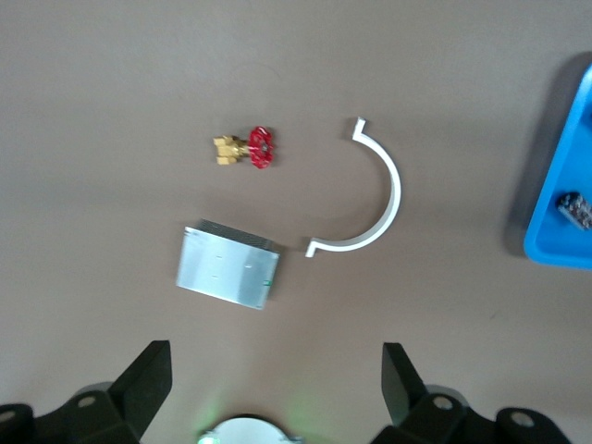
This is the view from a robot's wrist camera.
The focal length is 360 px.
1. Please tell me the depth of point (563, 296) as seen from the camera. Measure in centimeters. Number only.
53.0
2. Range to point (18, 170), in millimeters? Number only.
513
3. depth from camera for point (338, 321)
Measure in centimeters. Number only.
57.1
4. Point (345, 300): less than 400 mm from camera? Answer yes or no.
no
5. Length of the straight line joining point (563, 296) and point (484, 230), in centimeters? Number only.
17.0
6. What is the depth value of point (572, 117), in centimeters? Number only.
40.9
